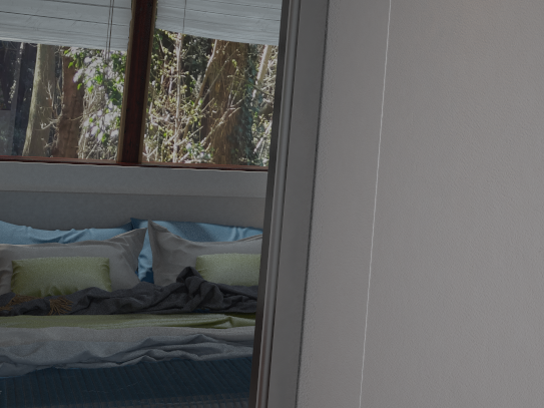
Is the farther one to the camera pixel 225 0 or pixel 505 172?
pixel 225 0

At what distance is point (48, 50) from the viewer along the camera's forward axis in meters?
5.27

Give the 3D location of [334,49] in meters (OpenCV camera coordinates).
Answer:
(0.10, -0.24, 1.37)

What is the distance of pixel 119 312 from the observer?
4.14 m

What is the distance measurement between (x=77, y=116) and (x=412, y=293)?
4521mm

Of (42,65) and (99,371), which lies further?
(42,65)

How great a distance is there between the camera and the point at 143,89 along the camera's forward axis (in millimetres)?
5464

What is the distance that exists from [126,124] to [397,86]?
14.6 feet

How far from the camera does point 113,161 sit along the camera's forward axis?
17.9 ft

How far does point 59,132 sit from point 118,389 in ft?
7.80

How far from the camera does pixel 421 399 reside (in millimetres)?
1081

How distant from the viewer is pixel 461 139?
996 millimetres

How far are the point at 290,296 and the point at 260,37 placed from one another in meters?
4.35

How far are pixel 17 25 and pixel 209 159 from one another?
1415 millimetres

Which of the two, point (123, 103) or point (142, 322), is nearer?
point (142, 322)

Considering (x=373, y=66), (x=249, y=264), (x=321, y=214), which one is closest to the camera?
(x=373, y=66)

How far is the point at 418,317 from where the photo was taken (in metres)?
1.09

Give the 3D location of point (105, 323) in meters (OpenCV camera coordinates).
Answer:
(-0.69, 0.48, 3.93)

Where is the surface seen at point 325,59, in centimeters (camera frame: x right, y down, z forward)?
(8, -23, 140)

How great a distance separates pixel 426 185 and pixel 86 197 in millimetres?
4396

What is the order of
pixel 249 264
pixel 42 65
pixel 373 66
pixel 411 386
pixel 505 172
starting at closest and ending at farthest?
pixel 505 172 → pixel 411 386 → pixel 373 66 → pixel 249 264 → pixel 42 65

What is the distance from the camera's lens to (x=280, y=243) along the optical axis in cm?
143

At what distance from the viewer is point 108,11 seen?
531cm
